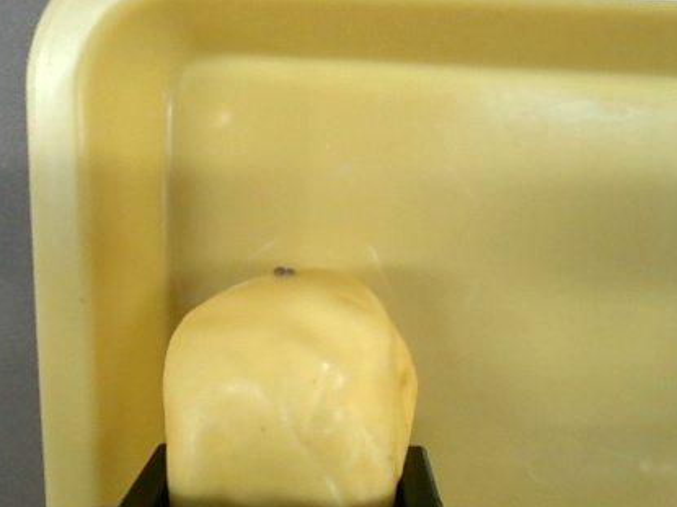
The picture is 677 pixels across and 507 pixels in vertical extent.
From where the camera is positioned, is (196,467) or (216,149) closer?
(196,467)

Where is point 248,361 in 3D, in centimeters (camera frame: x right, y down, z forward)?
(-1.9, 2.3, 13.4)

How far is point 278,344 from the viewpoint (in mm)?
136

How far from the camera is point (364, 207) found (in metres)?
0.176

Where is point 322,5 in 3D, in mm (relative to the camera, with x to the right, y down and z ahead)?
(-4, -59, 150)

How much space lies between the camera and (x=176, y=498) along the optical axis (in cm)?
13.5

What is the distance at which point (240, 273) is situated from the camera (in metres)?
0.183

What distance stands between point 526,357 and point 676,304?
4.4 centimetres

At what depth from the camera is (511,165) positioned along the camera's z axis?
171mm

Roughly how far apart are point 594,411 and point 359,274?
78 mm

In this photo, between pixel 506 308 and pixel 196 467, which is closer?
pixel 196 467

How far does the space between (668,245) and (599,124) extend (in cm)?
3.8

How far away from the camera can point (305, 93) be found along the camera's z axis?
0.564ft

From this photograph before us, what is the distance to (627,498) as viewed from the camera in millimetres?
184

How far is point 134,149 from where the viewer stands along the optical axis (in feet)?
0.565

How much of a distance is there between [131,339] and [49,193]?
0.047m

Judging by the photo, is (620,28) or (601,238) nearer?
(620,28)
